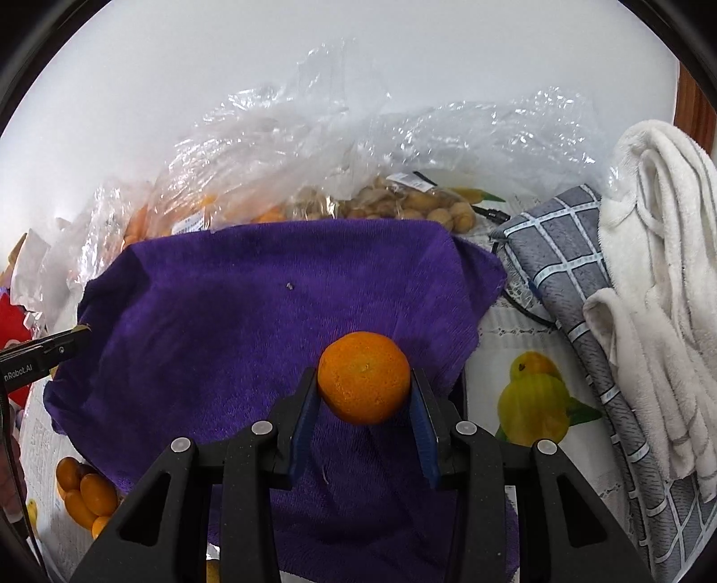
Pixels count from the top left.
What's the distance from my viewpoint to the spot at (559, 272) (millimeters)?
Approximately 145 millimeters.
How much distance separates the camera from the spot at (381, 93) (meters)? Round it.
Approximately 0.16 meters.
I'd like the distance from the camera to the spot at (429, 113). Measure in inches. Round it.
Approximately 6 inches.
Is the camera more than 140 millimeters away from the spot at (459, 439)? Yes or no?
No.
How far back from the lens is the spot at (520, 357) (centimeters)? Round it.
Approximately 15 centimeters.
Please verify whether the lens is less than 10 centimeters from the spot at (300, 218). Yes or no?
No.
